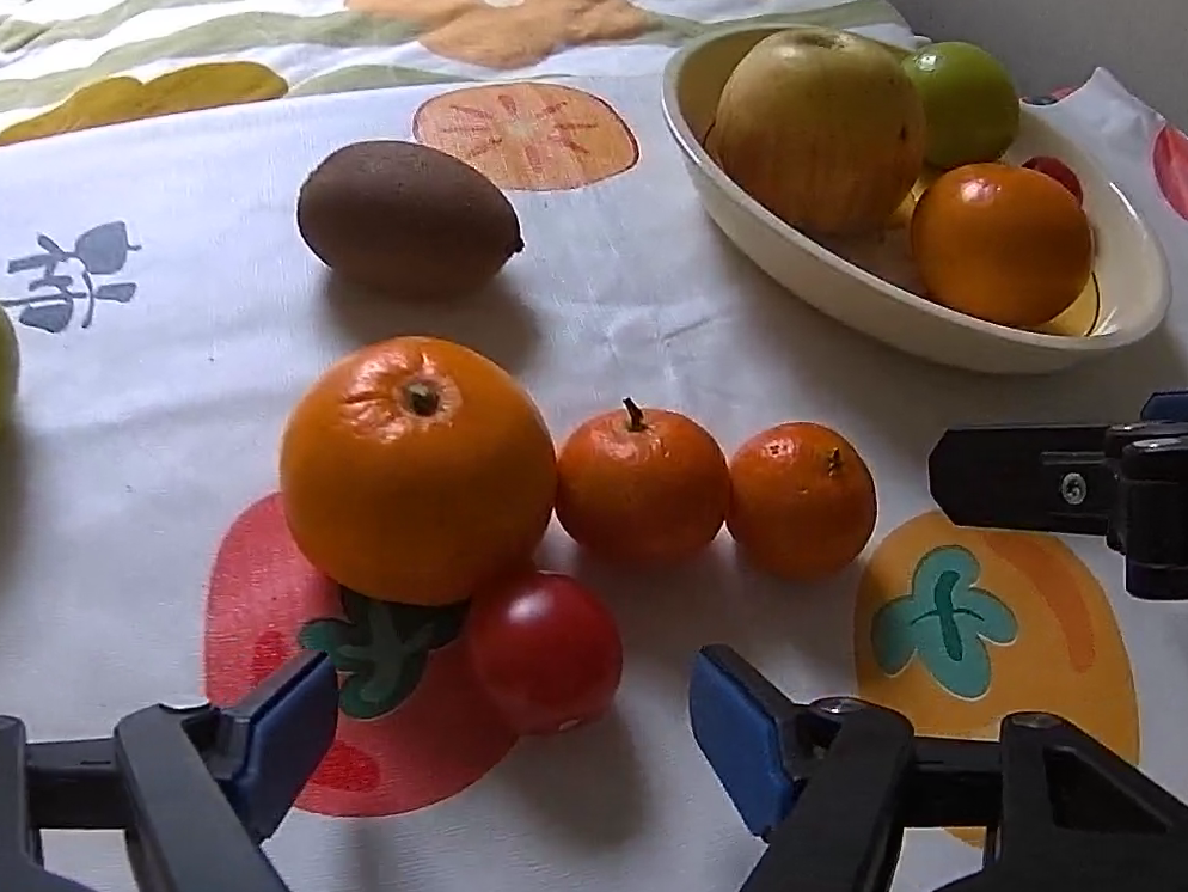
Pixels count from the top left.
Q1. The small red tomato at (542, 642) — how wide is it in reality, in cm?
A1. 2.9 cm.

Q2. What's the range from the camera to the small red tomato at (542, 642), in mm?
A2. 165 mm.

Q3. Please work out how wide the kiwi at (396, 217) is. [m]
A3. 0.062 m.

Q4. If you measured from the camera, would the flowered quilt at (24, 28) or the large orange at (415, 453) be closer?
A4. The large orange.

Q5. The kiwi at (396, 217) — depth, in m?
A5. 0.234 m.

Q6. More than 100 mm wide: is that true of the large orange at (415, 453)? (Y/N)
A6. N.

